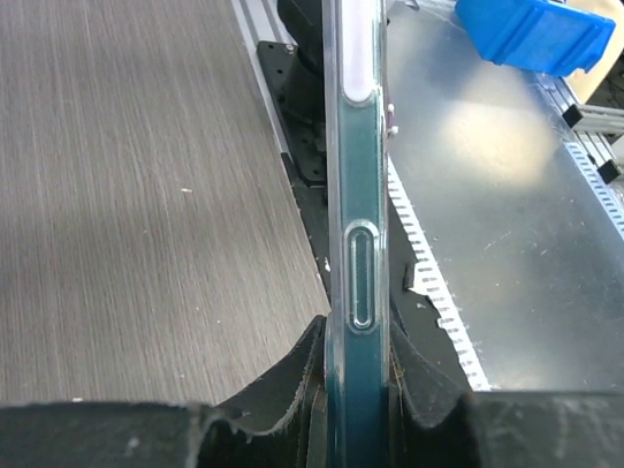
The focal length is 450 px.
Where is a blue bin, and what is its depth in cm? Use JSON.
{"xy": [532, 32], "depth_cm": 67.1}
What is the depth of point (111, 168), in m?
0.366
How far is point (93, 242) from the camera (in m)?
0.332
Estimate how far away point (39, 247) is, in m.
0.315
